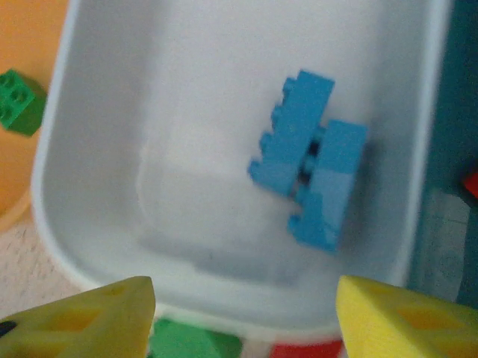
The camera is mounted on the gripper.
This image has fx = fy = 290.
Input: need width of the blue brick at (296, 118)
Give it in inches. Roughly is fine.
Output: 1
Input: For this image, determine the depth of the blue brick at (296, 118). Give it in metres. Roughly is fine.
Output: 0.15
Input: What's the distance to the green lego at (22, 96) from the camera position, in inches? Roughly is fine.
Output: 8
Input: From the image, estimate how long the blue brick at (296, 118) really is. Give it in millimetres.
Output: 62
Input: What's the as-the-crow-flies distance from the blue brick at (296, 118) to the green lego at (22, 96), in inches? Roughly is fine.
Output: 7
